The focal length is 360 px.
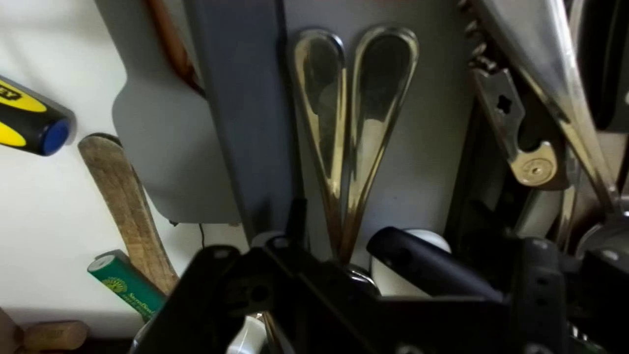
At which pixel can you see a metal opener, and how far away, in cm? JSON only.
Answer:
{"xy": [535, 167], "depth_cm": 15.1}

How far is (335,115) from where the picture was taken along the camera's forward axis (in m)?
0.159

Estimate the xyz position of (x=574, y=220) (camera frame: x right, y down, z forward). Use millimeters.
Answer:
(127, 20, 179)

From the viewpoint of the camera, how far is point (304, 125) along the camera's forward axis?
167 mm

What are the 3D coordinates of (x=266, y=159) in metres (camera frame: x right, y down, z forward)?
(-0.022, -0.009, 0.159)

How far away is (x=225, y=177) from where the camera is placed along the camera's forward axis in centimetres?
18.6

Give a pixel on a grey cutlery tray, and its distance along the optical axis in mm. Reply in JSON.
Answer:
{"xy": [236, 99], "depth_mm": 129}

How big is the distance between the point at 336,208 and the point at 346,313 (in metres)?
0.108

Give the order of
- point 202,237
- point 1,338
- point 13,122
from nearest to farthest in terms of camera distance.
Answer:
point 13,122 < point 202,237 < point 1,338

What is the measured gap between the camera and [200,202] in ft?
0.648

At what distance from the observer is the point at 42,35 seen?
163mm

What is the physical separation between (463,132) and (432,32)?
0.174 ft

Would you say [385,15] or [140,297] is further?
[140,297]

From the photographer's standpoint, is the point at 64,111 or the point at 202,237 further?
the point at 202,237

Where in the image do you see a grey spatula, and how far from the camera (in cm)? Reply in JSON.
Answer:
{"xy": [167, 148], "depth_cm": 17.8}

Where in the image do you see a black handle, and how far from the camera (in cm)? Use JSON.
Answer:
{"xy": [427, 266], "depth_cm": 19.1}

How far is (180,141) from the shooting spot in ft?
0.574

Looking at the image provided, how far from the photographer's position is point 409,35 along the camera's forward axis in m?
0.141

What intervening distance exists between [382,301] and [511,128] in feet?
0.317

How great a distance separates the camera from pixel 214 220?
0.205m

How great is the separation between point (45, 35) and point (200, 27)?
0.105 m

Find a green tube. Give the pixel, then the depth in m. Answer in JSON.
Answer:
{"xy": [125, 282], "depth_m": 0.249}
